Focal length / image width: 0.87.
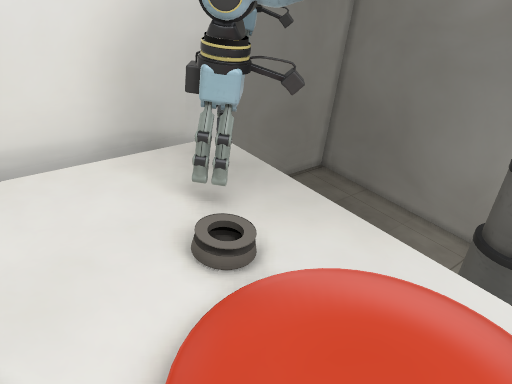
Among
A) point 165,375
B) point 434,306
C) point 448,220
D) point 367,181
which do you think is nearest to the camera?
point 165,375

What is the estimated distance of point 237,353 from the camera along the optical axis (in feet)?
1.239

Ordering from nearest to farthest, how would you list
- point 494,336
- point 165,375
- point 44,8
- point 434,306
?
point 165,375, point 494,336, point 434,306, point 44,8

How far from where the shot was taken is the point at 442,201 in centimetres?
202.0

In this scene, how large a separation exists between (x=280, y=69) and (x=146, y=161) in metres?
1.406

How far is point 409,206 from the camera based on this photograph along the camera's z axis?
2.154 metres

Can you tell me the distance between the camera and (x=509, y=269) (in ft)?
2.823

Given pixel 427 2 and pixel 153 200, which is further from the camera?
pixel 427 2

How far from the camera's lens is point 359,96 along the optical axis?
221.6 centimetres

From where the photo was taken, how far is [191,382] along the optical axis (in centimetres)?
34.0

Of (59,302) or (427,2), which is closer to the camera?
(59,302)

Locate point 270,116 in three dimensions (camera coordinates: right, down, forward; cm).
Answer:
(6.7, -34.7, 207.2)

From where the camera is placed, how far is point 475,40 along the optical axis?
175.3cm

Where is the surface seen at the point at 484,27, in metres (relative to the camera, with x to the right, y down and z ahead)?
(0.872, -0.628, 1.717)

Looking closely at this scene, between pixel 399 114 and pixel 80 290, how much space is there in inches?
74.55

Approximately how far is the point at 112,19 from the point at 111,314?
44.5 cm

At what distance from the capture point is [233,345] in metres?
0.382

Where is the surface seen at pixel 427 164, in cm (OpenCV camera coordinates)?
(77.4, -12.4, 203.1)

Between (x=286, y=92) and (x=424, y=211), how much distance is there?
848mm

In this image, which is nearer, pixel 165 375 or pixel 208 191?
pixel 165 375

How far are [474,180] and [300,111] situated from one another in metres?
0.839

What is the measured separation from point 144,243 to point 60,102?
288 millimetres

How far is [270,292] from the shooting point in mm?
438
